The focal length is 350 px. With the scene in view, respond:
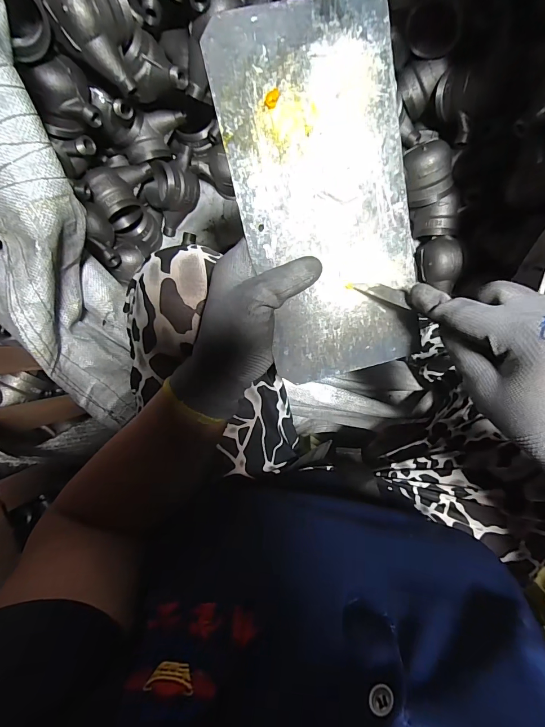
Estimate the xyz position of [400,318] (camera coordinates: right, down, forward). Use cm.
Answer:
(10.0, -3.5, 27.2)

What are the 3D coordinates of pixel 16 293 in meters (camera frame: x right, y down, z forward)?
(-0.231, -0.064, 0.318)

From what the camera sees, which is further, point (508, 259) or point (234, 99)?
point (508, 259)

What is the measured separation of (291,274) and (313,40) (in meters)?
0.140

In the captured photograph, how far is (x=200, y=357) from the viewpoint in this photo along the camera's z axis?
0.240 metres

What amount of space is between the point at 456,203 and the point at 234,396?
1.804ft

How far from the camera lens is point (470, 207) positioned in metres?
0.573

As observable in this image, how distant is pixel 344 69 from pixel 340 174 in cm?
6.1

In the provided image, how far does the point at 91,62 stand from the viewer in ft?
1.531

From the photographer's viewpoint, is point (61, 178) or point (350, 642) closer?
point (350, 642)

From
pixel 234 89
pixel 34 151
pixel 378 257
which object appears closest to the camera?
pixel 234 89

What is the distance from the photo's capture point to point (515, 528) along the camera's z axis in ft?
1.078

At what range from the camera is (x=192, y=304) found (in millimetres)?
267

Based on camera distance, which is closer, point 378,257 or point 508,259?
point 378,257

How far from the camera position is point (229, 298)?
22.9cm

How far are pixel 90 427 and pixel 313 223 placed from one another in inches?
16.20

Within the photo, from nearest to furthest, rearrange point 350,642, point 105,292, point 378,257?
point 350,642
point 378,257
point 105,292

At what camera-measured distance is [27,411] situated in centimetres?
51.6

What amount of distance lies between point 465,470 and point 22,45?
730mm

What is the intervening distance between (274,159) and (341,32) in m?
0.083

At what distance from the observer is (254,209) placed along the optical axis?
23.3 cm

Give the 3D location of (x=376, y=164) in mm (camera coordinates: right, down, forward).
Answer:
(71, -137, 238)

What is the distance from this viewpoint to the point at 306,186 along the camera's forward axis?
0.234m
